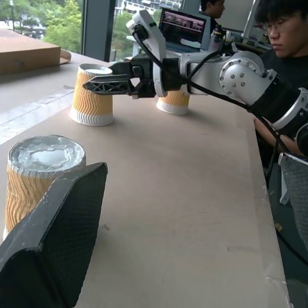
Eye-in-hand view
the surface at [272, 61] distance from lens = 884 millimetres
depth of the person @ [292, 45] = 806 millimetres
depth at the surface at [180, 112] = 512 millimetres
distance from camera to the surface at [156, 156] = 365 millimetres
distance from camera to the surface at [149, 64] = 347 millimetres
lens-to-surface at [194, 297] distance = 199 millimetres
camera depth of the surface at [0, 224] = 225 millimetres
